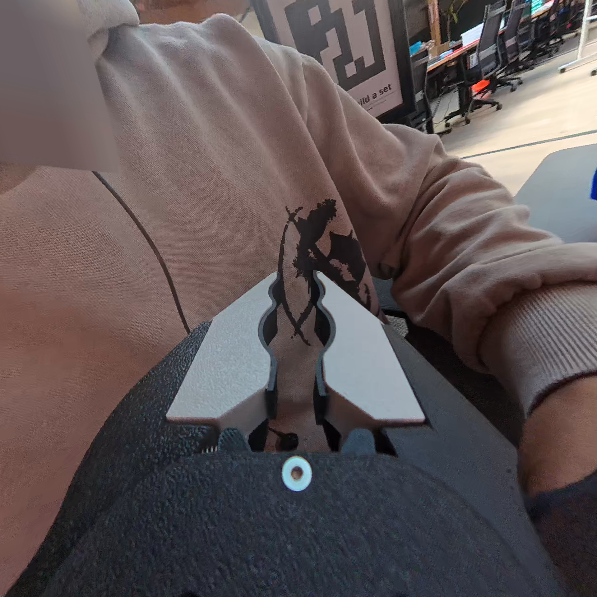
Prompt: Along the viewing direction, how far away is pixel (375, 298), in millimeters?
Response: 250 millimeters

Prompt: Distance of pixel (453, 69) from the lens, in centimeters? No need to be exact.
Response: 344 centimeters

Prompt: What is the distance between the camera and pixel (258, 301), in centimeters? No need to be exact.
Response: 11 centimeters

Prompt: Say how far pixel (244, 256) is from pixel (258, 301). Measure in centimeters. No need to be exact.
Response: 8 centimeters

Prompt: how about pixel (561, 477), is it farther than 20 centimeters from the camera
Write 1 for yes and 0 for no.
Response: 0

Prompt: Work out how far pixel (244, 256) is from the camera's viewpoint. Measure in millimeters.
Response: 181 millimeters

